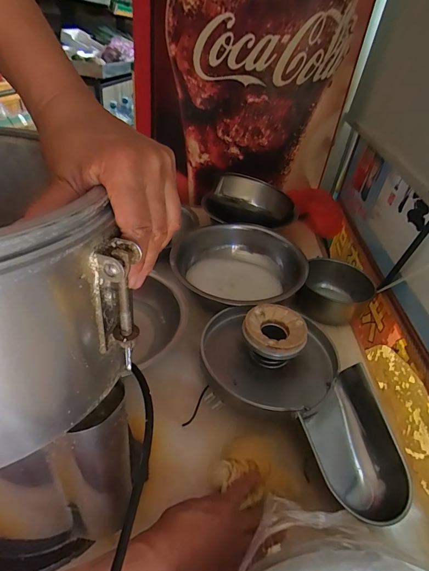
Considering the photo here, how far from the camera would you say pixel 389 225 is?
0.790 m

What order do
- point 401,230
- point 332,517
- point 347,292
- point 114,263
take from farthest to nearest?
point 347,292 > point 401,230 > point 332,517 > point 114,263

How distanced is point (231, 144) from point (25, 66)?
964 millimetres

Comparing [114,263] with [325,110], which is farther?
[325,110]

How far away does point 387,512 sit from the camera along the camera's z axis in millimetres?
427

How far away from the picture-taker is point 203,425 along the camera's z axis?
21.61 inches

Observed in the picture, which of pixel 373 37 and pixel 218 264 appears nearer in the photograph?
pixel 218 264

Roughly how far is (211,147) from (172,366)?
79.5cm

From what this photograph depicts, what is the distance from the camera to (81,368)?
0.748 feet

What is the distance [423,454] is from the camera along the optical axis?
57.5cm

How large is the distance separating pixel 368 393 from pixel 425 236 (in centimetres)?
31.4

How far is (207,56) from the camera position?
0.998 meters

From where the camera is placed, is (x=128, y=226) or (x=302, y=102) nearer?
(x=128, y=226)

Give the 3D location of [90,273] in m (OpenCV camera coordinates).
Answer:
(-0.073, -0.007, 0.197)

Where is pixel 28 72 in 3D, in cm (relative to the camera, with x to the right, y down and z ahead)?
(-12.2, -14.0, 22.0)

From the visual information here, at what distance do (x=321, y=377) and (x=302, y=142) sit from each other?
0.825 metres

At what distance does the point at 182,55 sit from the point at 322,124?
478 millimetres

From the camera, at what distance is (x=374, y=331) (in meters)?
0.799

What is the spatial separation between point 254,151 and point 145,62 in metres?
0.465

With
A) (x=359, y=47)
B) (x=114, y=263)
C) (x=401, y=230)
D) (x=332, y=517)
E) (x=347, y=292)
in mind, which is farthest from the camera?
(x=359, y=47)

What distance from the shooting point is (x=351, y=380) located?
598mm

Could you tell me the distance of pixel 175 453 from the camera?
527 mm

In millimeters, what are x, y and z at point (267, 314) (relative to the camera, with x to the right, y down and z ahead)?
(94, 51, 593)
